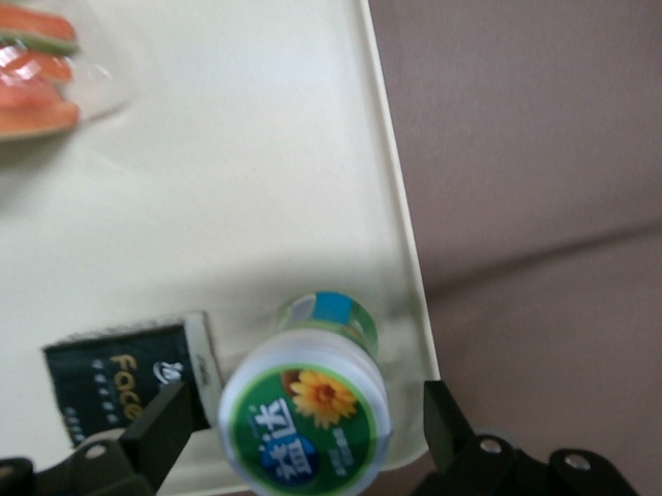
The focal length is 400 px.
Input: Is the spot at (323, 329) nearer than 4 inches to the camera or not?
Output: nope
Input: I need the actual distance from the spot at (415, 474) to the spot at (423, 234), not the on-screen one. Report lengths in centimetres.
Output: 12.9 centimetres
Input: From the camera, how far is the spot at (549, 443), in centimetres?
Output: 20.3 centimetres
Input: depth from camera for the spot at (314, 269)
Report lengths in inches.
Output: 7.8 inches
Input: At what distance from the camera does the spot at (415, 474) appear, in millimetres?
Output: 212 millimetres
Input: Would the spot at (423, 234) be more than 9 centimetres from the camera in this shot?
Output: yep
